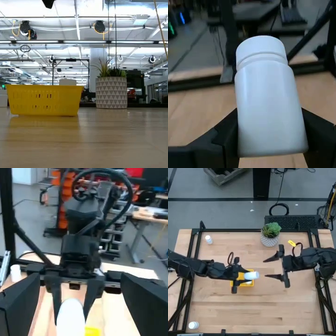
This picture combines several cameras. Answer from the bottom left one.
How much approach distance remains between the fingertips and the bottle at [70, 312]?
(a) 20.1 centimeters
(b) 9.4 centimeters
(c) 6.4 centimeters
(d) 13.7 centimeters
c

